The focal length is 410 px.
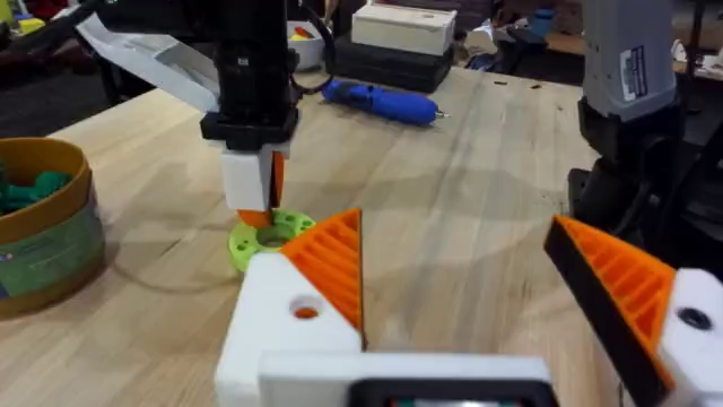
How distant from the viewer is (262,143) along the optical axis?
32.0cm

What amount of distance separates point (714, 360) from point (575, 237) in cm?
6.3

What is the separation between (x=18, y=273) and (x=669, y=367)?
1.321 ft

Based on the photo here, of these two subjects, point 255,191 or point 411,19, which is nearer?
point 255,191

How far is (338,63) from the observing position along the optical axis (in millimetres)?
825

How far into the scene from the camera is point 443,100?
2.507 feet

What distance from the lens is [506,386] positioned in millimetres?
106

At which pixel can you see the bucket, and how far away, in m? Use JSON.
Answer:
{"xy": [45, 227], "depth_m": 0.309}

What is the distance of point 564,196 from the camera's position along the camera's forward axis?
52.0 cm

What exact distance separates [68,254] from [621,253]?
383 mm

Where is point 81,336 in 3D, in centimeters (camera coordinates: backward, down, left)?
(-32.5, 10.2, 21.8)

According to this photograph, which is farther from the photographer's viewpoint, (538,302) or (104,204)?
(104,204)

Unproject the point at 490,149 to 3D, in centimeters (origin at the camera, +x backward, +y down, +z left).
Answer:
(-61.3, -8.6, -19.8)

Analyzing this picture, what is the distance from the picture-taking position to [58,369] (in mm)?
301

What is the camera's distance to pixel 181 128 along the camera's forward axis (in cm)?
62.3

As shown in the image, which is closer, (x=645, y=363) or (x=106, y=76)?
(x=645, y=363)

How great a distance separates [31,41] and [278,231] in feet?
0.786

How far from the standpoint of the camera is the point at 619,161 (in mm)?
402

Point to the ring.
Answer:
(269, 240)

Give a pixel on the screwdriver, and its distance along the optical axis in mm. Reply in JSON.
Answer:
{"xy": [379, 103], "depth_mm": 668}
